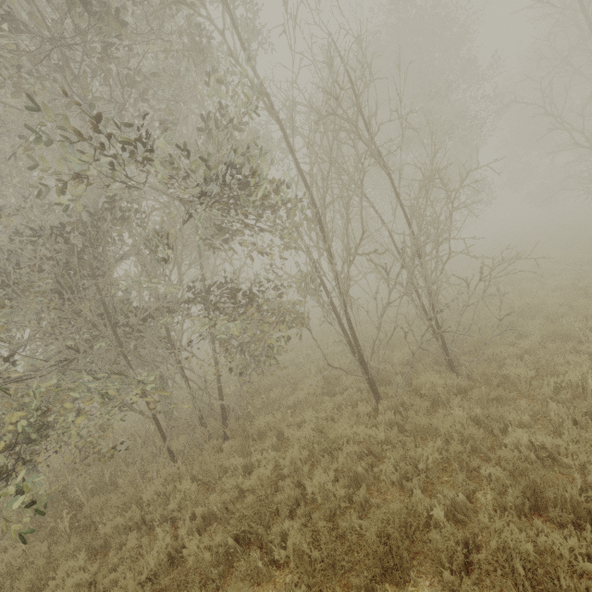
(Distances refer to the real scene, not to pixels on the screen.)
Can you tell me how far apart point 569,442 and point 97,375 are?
7.64 metres

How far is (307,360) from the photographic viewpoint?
11.1 metres

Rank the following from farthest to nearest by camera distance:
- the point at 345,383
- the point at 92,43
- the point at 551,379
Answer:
the point at 345,383 → the point at 551,379 → the point at 92,43

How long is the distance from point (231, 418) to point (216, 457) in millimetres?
1315

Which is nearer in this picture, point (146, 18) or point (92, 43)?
point (92, 43)

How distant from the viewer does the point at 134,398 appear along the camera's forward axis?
5180 millimetres

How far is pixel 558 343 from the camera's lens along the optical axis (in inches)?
253

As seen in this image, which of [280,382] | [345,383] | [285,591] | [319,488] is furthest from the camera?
[280,382]

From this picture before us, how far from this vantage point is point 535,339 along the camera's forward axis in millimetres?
6859

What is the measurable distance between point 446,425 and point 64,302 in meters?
7.78

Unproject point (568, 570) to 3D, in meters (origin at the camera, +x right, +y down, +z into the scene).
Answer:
(2.55, 2.57, 2.77)

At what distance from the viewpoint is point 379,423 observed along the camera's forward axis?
233 inches

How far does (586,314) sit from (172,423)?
37.0 feet

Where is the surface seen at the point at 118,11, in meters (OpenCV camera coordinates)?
(-2.75, -4.41, 4.59)

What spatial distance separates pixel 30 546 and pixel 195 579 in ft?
12.9

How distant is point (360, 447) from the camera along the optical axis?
17.7 feet

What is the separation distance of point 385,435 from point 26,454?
700cm

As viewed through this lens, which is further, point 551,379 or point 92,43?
point 551,379

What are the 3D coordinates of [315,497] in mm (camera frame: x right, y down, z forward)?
(296, 2992, 4402)

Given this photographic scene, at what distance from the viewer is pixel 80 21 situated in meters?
5.33

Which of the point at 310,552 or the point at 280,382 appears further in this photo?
the point at 280,382

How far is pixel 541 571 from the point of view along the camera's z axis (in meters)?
2.74

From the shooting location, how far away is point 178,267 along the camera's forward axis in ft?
23.4
